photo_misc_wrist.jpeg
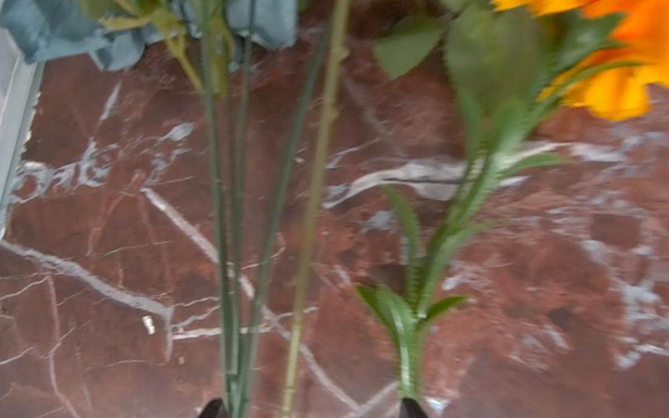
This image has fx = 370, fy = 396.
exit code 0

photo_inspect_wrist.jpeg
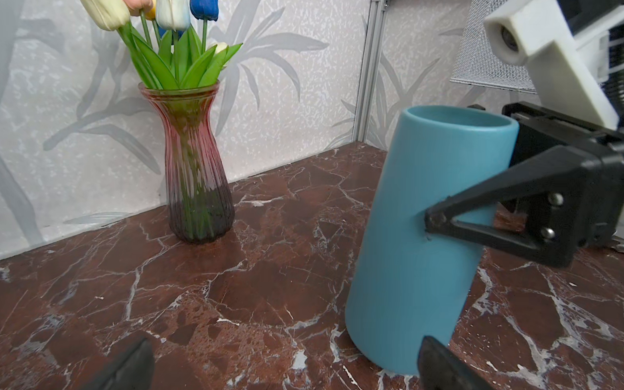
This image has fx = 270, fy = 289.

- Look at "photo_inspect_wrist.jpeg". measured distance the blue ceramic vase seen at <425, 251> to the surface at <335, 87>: 0.645 m.
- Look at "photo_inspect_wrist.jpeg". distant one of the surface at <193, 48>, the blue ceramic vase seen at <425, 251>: The surface at <193, 48>.
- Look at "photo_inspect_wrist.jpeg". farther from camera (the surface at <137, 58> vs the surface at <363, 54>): The surface at <363, 54>.
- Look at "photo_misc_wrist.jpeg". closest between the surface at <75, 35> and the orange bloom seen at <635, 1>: The orange bloom seen at <635, 1>.
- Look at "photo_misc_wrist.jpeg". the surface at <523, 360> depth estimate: 0.161 m.
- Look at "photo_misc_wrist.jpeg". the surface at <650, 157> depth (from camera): 0.161 m.
